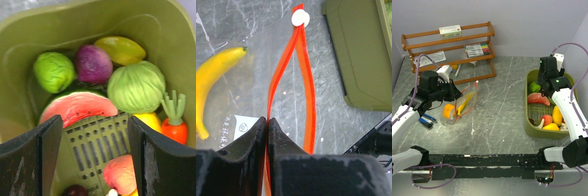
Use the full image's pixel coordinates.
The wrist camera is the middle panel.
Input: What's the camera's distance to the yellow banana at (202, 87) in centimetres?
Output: 26.4
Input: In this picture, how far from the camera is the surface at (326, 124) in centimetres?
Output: 47.5
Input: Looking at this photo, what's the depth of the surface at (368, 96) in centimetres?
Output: 44.8
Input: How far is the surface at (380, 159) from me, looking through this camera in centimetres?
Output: 57.7
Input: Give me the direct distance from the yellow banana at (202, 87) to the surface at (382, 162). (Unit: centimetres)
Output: 57.2
